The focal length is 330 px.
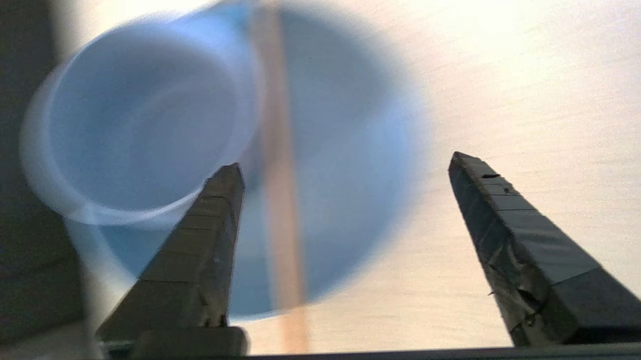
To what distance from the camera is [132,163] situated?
0.702 ft

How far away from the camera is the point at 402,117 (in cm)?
21.2

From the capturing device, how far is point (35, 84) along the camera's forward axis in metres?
0.240

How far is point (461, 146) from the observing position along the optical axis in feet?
0.665

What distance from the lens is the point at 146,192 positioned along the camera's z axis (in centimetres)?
20.8

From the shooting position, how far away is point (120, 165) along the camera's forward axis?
21.0 cm

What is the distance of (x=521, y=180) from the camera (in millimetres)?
193

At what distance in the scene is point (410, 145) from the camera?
20.8 cm
